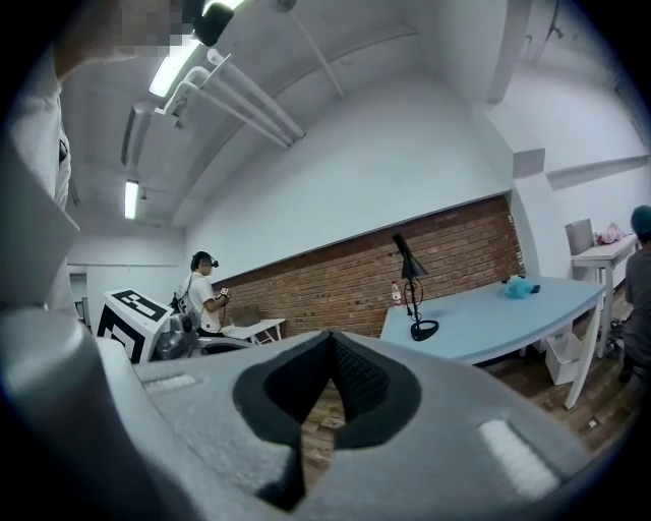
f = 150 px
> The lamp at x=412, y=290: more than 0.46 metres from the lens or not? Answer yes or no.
Yes
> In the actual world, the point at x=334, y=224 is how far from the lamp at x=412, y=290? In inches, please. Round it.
35 inches
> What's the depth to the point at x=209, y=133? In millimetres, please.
1322 millimetres
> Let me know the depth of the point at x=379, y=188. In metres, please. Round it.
1.16 metres
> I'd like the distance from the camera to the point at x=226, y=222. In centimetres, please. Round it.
211 centimetres
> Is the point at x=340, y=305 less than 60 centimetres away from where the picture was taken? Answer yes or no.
No
